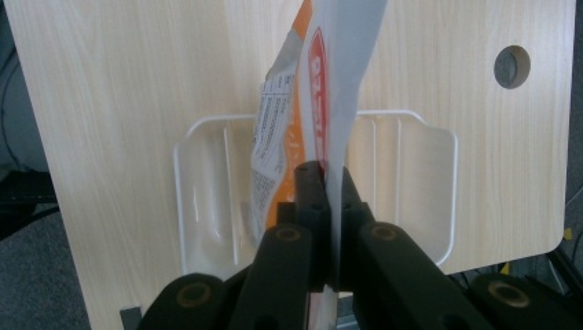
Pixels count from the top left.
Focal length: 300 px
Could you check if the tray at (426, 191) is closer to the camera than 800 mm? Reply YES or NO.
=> YES
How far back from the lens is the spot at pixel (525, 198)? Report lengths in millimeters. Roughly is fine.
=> 394 mm
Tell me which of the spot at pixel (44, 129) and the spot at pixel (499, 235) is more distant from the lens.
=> the spot at pixel (499, 235)
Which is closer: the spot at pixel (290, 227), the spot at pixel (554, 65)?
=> the spot at pixel (290, 227)
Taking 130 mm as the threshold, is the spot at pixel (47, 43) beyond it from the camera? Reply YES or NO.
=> YES
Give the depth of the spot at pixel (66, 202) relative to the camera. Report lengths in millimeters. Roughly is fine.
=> 299 mm
